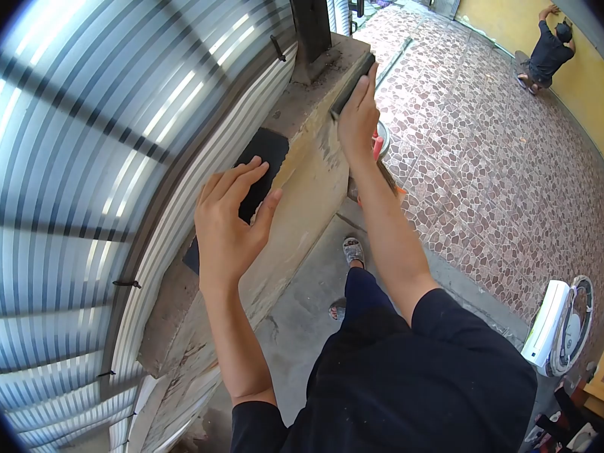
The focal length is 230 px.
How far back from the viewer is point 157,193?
0.710ft

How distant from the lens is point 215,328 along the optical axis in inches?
11.19

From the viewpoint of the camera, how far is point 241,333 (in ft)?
0.957

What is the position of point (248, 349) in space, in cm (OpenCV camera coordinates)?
(-7.9, 17.8, 29.7)

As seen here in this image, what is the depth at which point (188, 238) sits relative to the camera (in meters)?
0.313

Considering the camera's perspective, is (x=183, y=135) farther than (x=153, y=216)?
No

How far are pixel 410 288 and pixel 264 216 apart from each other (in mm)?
260

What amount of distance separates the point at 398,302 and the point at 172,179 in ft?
1.269

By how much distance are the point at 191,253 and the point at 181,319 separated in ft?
0.352

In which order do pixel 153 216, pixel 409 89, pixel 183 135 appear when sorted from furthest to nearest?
pixel 409 89, pixel 153 216, pixel 183 135

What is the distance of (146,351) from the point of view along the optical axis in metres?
0.311

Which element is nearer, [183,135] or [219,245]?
[183,135]

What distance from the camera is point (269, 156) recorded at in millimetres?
303

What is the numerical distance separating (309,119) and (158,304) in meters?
0.372

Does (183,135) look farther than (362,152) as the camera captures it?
No

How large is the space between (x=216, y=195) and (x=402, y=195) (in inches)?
55.43

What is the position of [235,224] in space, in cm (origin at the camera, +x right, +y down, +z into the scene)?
(-7.4, -0.2, 25.3)

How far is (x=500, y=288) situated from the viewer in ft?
3.878

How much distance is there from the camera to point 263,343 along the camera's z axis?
1.375 metres

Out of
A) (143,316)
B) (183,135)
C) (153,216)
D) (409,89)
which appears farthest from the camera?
(409,89)

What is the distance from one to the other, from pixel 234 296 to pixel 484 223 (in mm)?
1695

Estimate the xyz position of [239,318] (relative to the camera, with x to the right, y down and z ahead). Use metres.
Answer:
(-0.086, 0.126, 0.294)

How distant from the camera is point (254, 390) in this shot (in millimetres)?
309
